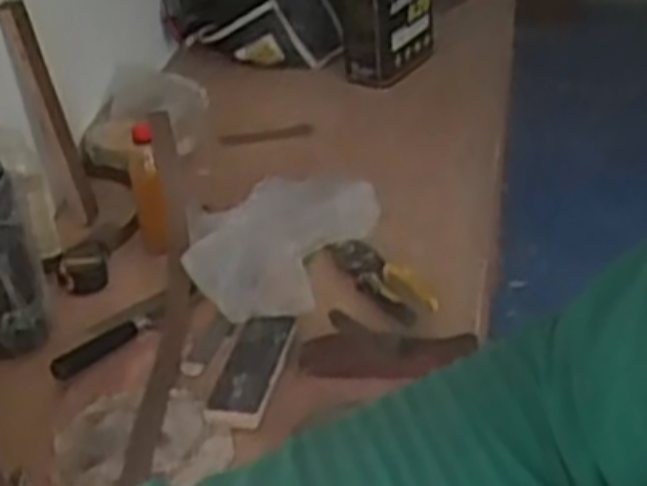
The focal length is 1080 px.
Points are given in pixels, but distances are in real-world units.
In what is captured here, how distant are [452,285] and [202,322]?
299mm

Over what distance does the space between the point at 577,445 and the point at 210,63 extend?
4.691 ft

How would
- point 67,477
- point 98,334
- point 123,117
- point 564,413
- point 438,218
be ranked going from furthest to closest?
point 123,117 → point 438,218 → point 98,334 → point 67,477 → point 564,413

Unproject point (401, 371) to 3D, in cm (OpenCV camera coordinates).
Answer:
(8.5, 14.0, 116.9)

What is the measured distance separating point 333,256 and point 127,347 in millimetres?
267

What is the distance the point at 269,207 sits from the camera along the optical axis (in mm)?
1322

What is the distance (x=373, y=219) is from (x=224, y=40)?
55.9 cm

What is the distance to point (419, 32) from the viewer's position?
1754 mm

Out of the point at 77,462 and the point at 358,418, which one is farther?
the point at 77,462

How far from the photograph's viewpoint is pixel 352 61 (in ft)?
5.578

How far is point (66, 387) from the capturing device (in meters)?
1.174

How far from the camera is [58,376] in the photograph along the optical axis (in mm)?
1186

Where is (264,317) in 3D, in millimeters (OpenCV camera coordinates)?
(-68, 85, 1234)

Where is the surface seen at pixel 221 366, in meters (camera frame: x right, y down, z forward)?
(-0.111, 0.134, 1.170)

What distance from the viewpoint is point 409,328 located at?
1.195m

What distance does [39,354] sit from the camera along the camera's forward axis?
1.224 m

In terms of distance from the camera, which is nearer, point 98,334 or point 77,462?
point 77,462

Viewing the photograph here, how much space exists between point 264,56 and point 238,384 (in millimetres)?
798

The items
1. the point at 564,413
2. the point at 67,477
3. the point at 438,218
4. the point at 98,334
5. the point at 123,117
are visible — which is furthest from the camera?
the point at 123,117

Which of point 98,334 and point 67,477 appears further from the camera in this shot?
point 98,334

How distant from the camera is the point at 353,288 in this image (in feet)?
4.139

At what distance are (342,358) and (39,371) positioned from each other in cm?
33.9

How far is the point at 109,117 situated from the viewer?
158.0cm
